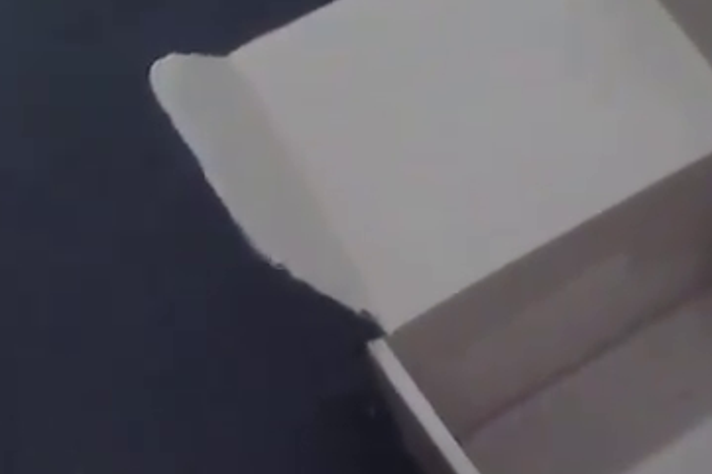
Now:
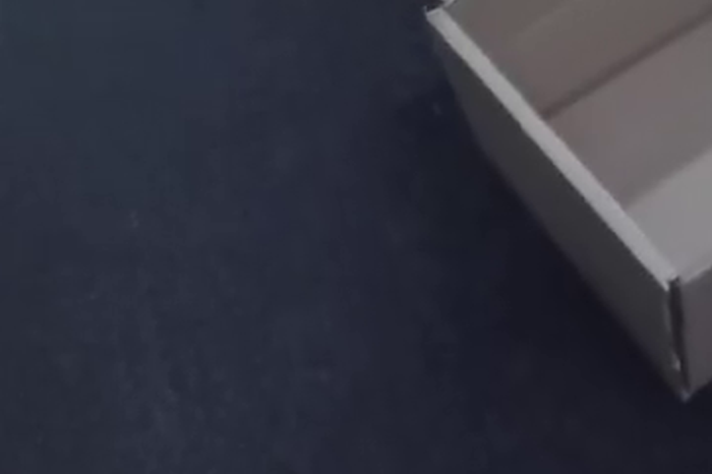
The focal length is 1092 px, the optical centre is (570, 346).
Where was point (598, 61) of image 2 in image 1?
[527, 378]
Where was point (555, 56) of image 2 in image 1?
[487, 376]
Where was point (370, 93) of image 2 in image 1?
[307, 389]
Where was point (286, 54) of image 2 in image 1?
[227, 336]
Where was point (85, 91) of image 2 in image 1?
[32, 343]
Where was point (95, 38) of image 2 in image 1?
[42, 287]
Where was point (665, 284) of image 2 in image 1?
out of view
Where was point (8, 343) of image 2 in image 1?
out of view
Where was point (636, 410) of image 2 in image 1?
out of view
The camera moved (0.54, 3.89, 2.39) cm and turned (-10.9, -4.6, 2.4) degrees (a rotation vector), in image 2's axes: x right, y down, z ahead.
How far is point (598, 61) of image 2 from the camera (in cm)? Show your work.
In image 1: (527, 378)
Lens distortion: too large to triangulate
Estimated depth: about 40.4 cm
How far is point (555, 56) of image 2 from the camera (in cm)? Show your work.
In image 1: (487, 376)
Lens distortion: too large to triangulate
Estimated depth: about 38.5 cm
